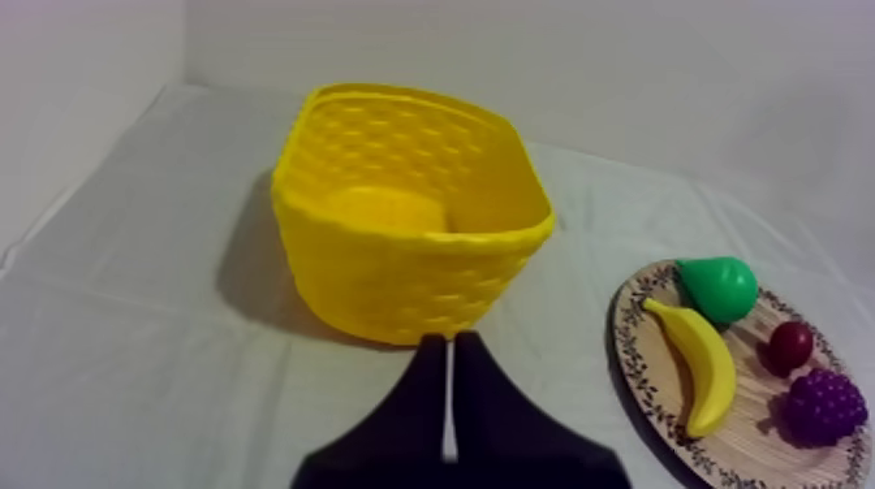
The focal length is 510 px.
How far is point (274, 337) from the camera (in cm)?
34.5
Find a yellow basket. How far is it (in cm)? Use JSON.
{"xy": [412, 204], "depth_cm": 50.9}
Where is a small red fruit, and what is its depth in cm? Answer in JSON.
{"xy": [791, 343], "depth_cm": 39.8}
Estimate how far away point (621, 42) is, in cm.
61.6
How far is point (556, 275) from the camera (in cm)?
47.3
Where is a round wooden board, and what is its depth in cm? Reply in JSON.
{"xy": [749, 455], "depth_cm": 32.7}
